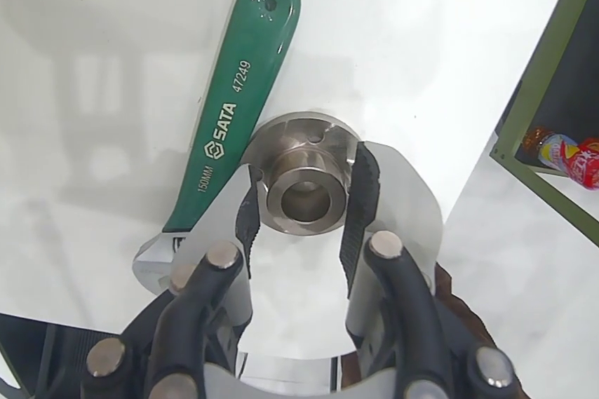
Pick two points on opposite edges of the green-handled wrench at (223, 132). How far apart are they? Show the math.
True size ≈ 2.0 cm
Opposite edges: (198, 122), (248, 142)
Size in pixels = √((248 − 198)² + (142 − 122)²) = 54 px
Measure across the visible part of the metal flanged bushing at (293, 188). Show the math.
True size ≈ 4.7 cm
Opposite edges: (286, 232), (306, 112)
Size in pixels = √((306 − 286)² + (232 − 112)²) = 122 px
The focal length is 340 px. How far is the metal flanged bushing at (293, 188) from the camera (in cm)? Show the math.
Distance from the camera = focal length × true size ÷ size in pixels = 340 × 4.7 ÷ 122 = 13.1 cm
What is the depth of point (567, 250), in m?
1.019
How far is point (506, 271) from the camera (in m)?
1.042
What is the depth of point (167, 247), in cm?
15.3
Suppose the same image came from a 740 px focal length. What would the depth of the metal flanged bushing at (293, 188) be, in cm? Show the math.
Distance from the camera = focal length × true size ÷ size in pixels = 740 × 4.7 ÷ 122 = 28.5 cm
